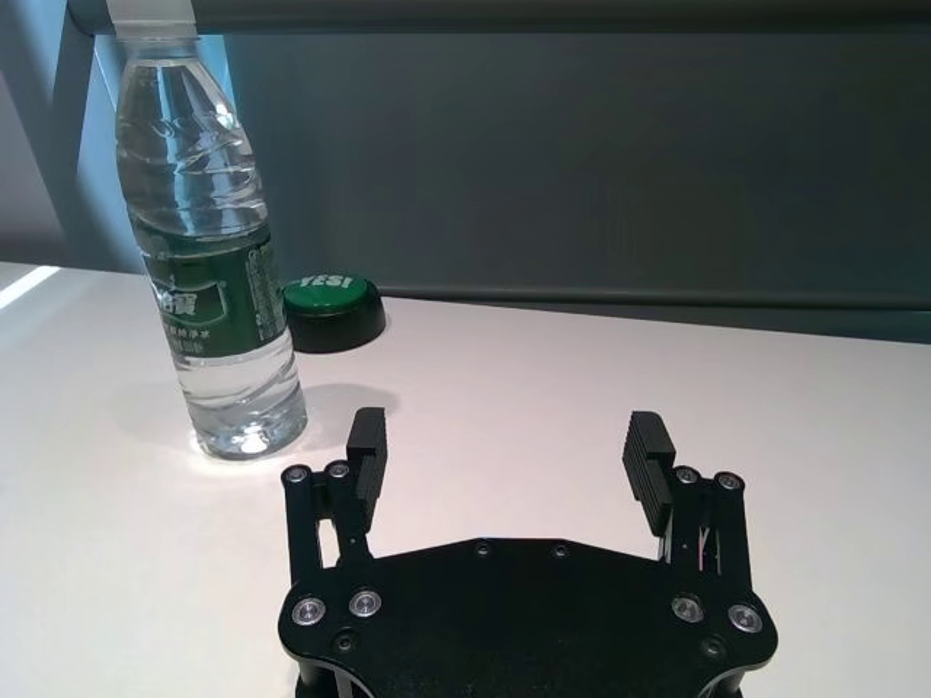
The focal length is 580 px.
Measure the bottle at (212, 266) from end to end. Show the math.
Actual size ≈ 20.2 cm
Opposite edges: (152, 39), (262, 453)
Apparent size = √((262 - 152)² + (453 - 39)²) = 428 px
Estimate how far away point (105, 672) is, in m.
0.21
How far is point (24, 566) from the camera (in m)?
0.26
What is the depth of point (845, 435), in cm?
33.3
